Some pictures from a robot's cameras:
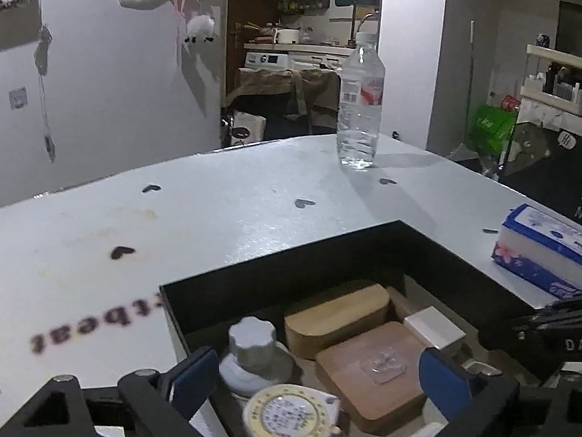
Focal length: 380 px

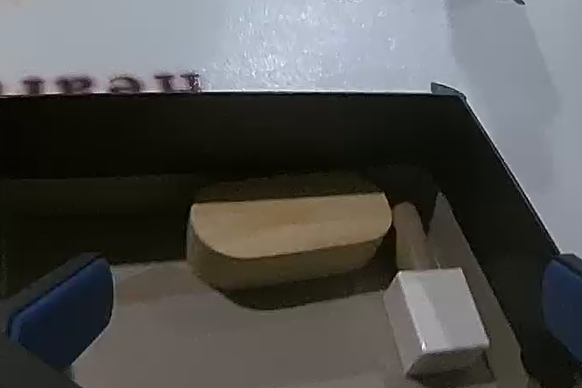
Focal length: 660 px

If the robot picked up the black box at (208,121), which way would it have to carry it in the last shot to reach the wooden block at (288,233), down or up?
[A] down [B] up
A
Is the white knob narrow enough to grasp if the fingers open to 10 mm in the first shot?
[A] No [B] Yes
A
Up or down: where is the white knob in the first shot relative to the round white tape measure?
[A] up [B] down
A
